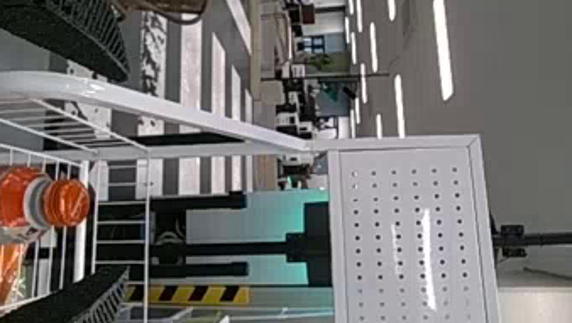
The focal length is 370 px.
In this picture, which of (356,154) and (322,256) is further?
(322,256)

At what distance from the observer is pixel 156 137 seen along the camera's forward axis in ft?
5.70

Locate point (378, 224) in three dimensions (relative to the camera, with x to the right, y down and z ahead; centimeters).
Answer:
(11.4, 7.8, 45.7)

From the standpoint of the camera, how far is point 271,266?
83.73 inches

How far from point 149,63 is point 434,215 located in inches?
107.74

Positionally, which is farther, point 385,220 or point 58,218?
point 385,220

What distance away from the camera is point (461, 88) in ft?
12.61

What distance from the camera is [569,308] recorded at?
6.228ft

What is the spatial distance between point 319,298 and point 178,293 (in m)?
0.82

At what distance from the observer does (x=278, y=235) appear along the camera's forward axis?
7.095ft

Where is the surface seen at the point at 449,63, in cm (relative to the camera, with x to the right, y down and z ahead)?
(179.4, -107.9, 411.1)

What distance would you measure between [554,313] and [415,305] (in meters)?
2.01

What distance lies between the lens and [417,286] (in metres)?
0.44

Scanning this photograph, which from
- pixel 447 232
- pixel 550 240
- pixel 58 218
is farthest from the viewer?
pixel 550 240

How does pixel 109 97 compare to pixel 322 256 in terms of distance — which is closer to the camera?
pixel 109 97

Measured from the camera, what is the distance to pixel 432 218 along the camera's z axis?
45.0 cm

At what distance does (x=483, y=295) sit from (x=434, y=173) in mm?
154

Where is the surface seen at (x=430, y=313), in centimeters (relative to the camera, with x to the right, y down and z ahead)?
(17.1, 18.1, 43.2)

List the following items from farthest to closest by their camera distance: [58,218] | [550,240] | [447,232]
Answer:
[550,240]
[447,232]
[58,218]

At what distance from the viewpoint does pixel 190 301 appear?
2063 mm

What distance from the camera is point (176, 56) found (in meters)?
3.32

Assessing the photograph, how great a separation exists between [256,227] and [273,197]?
209 millimetres

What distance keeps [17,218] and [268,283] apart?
6.423 feet
